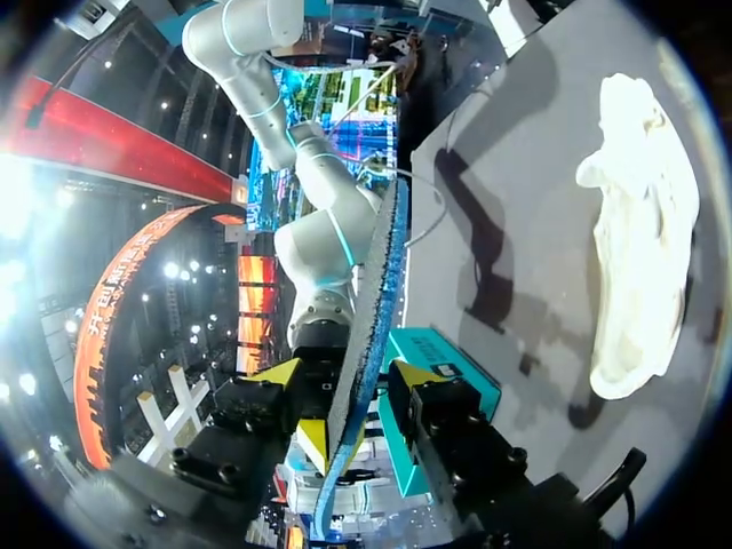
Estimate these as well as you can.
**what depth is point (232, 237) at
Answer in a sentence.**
Relative to the camera, point (232, 237) sits at a depth of 6240 millimeters.

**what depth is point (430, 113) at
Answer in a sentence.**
Relative to the camera, point (430, 113) sits at a depth of 2275 millimeters.

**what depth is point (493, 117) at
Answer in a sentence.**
Relative to the camera, point (493, 117) sits at a depth of 343 millimeters.

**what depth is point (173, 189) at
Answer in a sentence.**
Relative to the camera, point (173, 189) sits at a depth of 3437 millimeters.

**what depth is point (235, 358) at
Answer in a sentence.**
Relative to the camera, point (235, 358) sits at a depth of 6519 millimeters.

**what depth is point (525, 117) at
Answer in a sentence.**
Relative to the camera, point (525, 117) sits at a depth of 259 millimeters.

